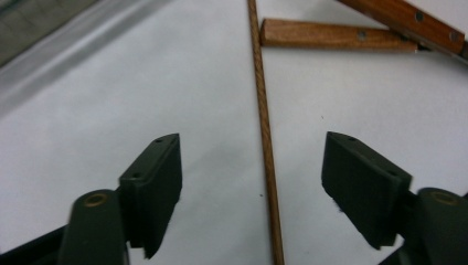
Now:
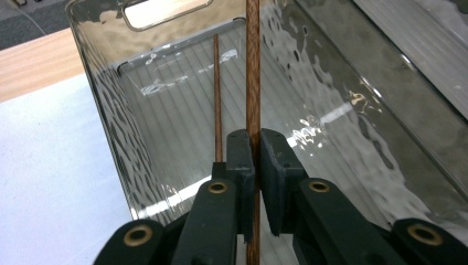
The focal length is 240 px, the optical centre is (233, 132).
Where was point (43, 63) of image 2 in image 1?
out of view
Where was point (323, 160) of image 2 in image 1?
out of view
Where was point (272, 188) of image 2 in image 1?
on the gripper
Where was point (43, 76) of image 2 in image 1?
out of view
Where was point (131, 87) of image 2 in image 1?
out of view
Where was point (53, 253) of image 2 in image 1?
out of view
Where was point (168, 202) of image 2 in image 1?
out of view
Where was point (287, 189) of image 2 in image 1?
on the gripper
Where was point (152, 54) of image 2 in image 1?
out of view
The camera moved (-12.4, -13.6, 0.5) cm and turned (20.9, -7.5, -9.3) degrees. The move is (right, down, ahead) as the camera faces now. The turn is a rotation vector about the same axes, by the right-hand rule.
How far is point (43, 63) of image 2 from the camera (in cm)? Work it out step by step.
Same point in image 1: out of view, so can't triangulate
Depth by eye ≈ 26.9 cm
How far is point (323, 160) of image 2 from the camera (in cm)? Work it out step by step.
Same point in image 1: out of view, so can't triangulate
Depth by eye ≈ 20.2 cm
